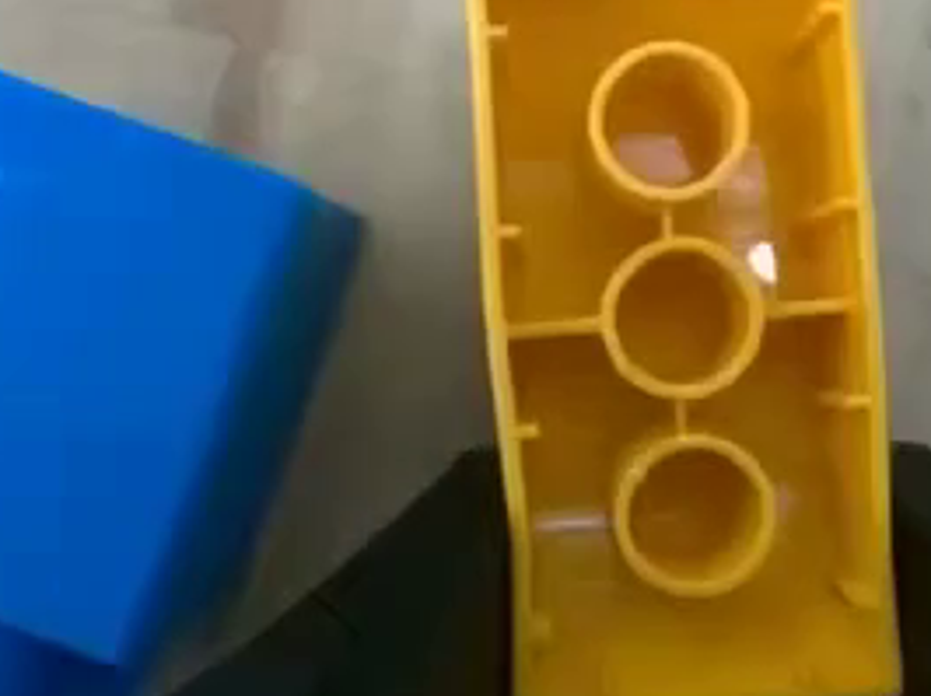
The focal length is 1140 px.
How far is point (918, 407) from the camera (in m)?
0.116
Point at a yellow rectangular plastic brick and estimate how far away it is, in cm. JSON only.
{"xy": [677, 215], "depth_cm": 9.5}
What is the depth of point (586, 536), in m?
0.095
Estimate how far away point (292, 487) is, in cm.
11.5
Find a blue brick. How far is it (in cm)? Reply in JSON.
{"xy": [29, 428], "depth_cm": 8.3}
